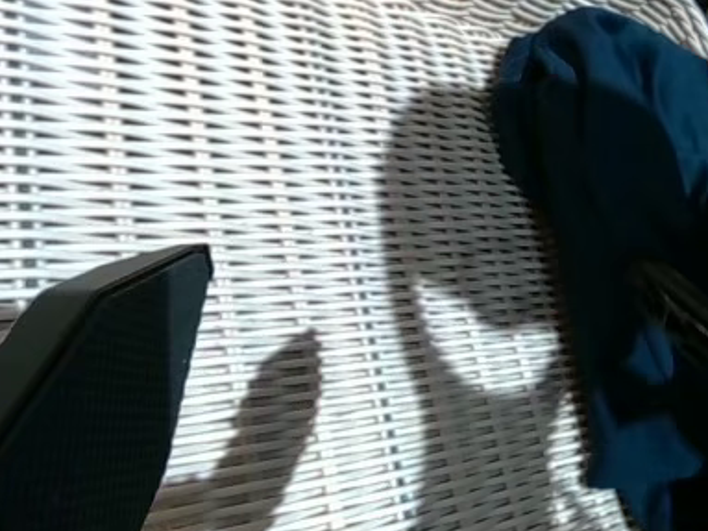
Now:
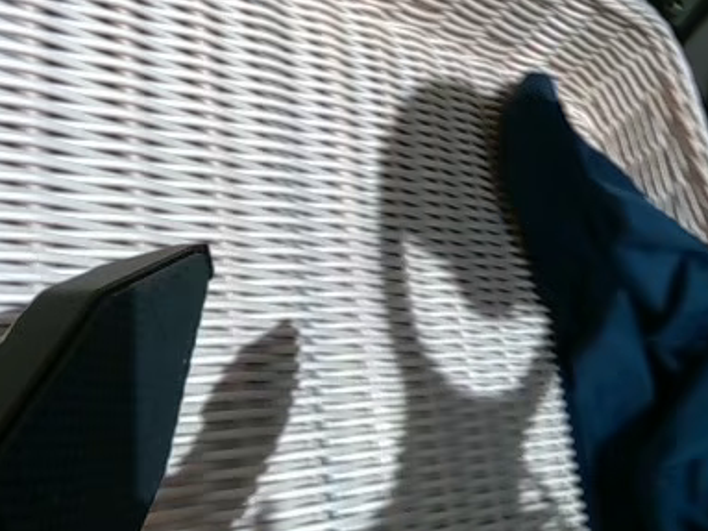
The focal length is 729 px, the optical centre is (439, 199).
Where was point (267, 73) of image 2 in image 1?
[310, 69]
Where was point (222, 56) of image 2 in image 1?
[268, 56]
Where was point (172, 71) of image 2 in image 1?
[227, 75]
